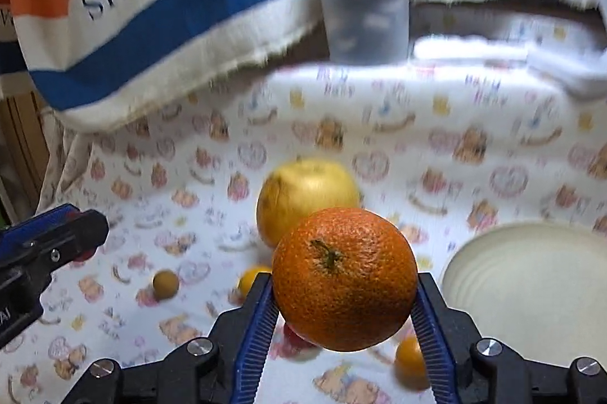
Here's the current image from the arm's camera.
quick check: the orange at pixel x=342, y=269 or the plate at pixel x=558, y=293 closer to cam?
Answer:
The orange
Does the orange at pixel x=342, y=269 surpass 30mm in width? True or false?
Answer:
True
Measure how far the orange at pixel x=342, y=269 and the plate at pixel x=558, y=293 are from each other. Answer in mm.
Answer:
220mm
